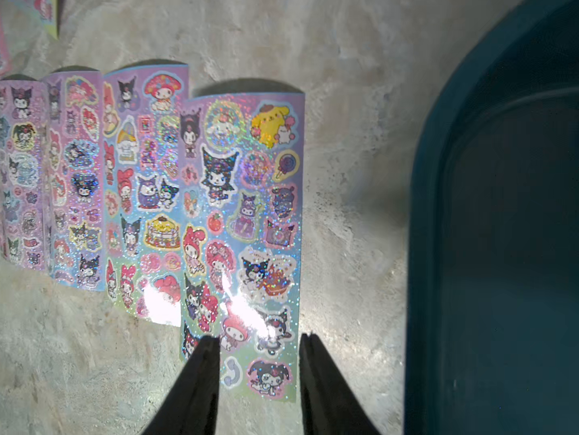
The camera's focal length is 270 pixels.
Relative to the gripper, is the pink sticker sheet at column 19, row 95 on the left? Reply YES or NO. YES
Robot self-check: advance 4 in in gripper direction; still short of the pink sticker sheet at column 19, row 95? Reply YES or NO. YES
From the tips of the fingers, how far is it to the purple sticker sheet at column 75, row 166 in inches? about 8.3 in
